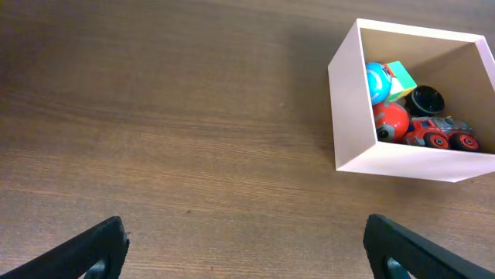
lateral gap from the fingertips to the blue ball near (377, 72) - right by 17.0 centimeters
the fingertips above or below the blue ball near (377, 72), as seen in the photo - below
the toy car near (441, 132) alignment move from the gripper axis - right by 25.9 centimeters, down by 6.6 centimeters
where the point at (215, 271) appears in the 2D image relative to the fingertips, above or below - below
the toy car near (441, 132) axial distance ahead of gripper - 23.4 centimeters
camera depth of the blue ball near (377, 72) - 33.1 centimeters
